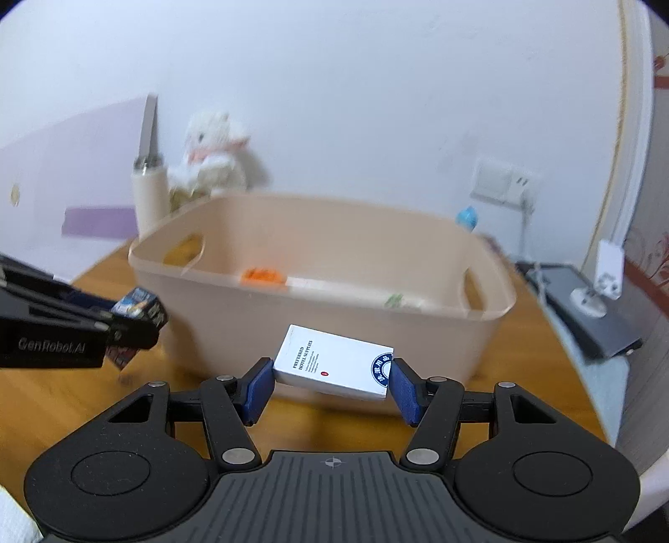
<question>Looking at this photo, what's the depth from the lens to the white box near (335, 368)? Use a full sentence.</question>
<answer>In camera coordinates, the white box near (335, 368) has a depth of 13.0 centimetres.</answer>
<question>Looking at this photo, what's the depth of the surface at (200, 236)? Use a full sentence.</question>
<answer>In camera coordinates, the surface at (200, 236) has a depth of 32.4 centimetres.</answer>
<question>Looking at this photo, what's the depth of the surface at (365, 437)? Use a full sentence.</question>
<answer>In camera coordinates, the surface at (365, 437) has a depth of 22.8 centimetres.</answer>
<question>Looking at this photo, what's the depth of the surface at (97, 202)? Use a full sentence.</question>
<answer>In camera coordinates, the surface at (97, 202) has a depth of 64.9 centimetres.</answer>
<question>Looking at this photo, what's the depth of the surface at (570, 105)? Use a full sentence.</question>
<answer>In camera coordinates, the surface at (570, 105) has a depth of 46.8 centimetres.</answer>
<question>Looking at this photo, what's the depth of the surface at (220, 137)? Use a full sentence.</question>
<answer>In camera coordinates, the surface at (220, 137) has a depth of 54.9 centimetres.</answer>
